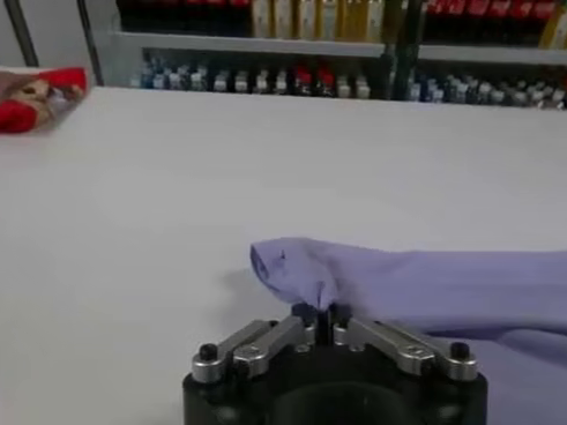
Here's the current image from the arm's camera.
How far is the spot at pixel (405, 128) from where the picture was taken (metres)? roughly 0.477 m
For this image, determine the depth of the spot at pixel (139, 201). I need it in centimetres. roughly 33.7 cm
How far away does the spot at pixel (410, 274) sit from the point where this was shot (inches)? roughly 10.4 in
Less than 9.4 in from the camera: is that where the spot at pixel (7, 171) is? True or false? false
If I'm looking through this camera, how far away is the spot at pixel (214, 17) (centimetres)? roughly 123.5 cm
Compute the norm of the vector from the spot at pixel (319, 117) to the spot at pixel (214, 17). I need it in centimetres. roughly 92.8 cm
